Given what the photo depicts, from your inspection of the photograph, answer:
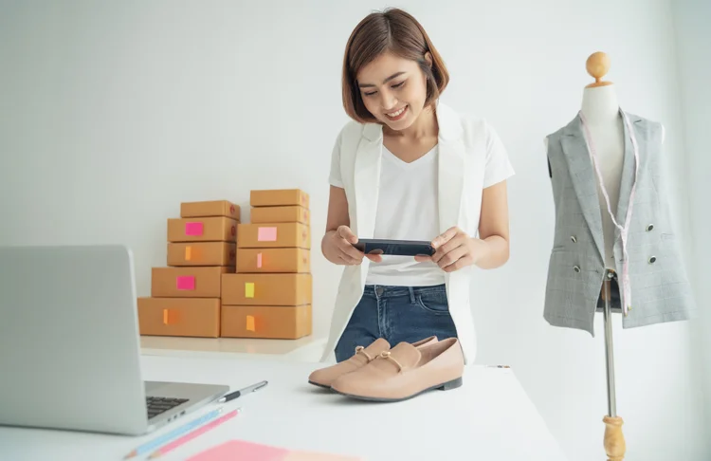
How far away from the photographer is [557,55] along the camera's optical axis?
2.16 metres

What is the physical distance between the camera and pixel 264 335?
2057 millimetres

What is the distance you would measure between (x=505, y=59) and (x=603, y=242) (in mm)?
1096

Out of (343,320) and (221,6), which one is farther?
(221,6)

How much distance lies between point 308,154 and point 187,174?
0.69 meters

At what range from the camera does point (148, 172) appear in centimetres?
266

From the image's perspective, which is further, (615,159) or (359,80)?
(615,159)

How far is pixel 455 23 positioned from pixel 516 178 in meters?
0.78

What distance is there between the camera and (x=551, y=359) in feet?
6.77

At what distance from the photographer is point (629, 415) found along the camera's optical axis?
198cm

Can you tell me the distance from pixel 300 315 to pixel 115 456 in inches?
63.7

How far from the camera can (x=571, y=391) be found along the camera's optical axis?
2039 millimetres

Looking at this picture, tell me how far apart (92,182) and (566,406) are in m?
2.68

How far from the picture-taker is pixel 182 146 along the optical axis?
8.56ft

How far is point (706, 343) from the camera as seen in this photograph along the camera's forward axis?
6.32ft

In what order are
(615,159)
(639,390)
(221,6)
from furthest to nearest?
(221,6) → (639,390) → (615,159)

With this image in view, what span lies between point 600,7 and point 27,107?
3.14 meters

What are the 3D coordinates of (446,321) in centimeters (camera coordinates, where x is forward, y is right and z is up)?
(107, 20, -20)

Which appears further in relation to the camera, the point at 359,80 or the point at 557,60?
the point at 557,60

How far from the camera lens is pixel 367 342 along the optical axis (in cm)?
108

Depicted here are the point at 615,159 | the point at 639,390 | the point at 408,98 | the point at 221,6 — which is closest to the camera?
the point at 408,98

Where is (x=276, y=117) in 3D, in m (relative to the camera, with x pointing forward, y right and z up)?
(2.46, -0.40, 0.57)

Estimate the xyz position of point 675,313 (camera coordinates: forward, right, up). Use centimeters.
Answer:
(143, 93, -24)
